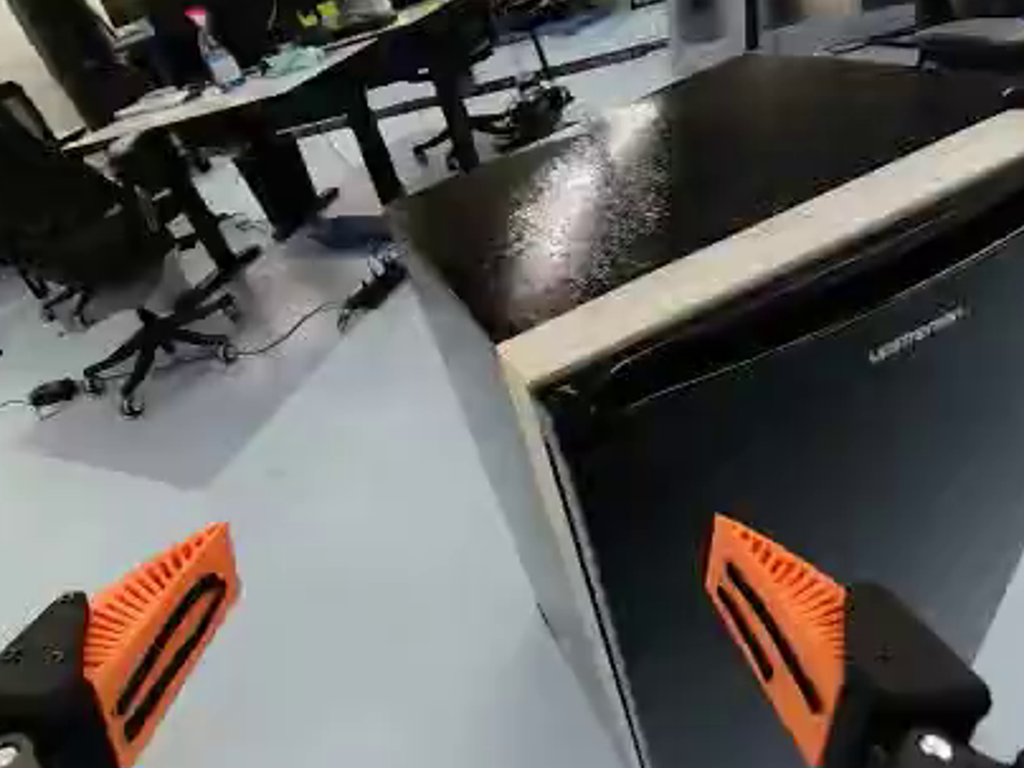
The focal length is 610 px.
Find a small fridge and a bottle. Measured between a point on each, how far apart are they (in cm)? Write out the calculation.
Small fridge: pixel (799, 297), depth ≈ 34.3 cm
Bottle: pixel (226, 74), depth ≈ 213.5 cm
Difference across the image ≈ 153.6 cm
Depth difference = 213.5 - 34.3 = 179.2 cm
Straight-line distance = sqrt(difference across the image^2 + depth difference^2) = sqrt(153.6^2 + 179.2^2) = 236.0 cm
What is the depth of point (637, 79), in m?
3.545
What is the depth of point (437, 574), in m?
1.261
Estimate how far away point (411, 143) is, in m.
3.820
